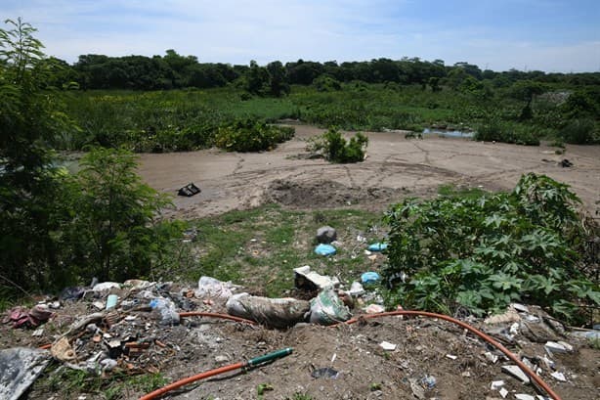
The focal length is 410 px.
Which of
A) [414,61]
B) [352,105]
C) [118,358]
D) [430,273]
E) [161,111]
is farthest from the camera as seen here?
[414,61]

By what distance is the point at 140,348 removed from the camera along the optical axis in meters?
2.78

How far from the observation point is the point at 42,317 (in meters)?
3.26

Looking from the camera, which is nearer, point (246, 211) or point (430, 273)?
point (430, 273)

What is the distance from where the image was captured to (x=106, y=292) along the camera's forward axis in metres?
3.74

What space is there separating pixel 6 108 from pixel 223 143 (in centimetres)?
1081

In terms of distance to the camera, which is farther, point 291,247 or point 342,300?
point 291,247

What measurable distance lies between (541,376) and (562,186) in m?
2.21

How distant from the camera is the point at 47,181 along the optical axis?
13.8ft

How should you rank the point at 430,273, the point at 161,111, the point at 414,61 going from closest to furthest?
1. the point at 430,273
2. the point at 161,111
3. the point at 414,61

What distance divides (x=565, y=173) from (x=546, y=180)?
26.6 ft

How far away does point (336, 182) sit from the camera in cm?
976

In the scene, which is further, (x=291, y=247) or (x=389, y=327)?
(x=291, y=247)

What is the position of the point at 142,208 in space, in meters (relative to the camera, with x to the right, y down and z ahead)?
(-1.70, 0.09, 4.38)

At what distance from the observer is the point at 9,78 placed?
3945 millimetres

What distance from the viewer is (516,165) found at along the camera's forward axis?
1177cm

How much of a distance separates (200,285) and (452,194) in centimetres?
627

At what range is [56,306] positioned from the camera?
358 cm

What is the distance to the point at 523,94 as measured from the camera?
30.3 meters

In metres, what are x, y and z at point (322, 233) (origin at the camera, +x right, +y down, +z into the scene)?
(0.35, 0.51, 6.28)

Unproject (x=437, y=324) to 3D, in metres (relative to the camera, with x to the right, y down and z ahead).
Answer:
(1.03, 0.93, 3.06)

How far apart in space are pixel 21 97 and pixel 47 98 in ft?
0.81

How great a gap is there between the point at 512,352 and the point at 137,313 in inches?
107
